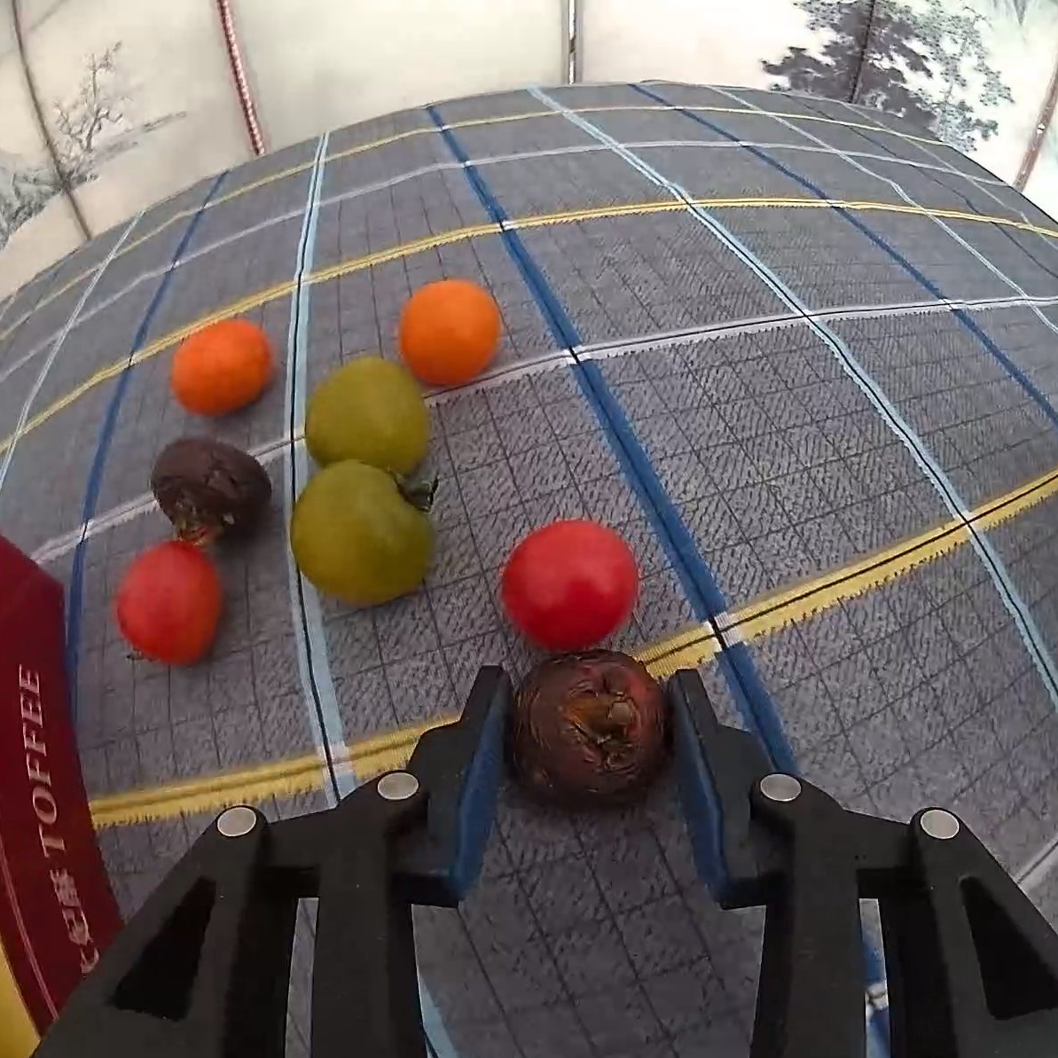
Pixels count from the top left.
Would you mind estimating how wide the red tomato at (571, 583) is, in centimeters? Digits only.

3.1

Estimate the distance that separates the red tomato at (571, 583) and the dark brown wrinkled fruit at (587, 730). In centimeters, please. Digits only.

3.0

